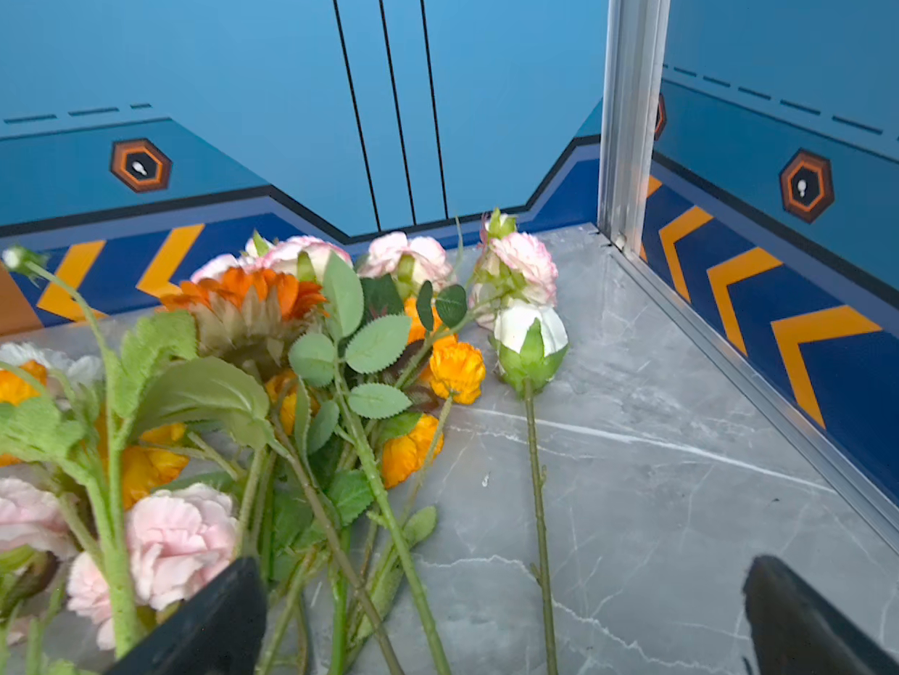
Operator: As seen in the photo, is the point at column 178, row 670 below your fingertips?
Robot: yes
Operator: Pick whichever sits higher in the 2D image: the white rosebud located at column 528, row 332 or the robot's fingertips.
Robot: the white rosebud located at column 528, row 332
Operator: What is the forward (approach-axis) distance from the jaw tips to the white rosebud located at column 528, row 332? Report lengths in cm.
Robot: 21.6 cm
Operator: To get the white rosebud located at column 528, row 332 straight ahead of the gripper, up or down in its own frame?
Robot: down
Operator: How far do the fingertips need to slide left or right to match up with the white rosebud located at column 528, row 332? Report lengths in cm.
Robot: right: 2.0 cm
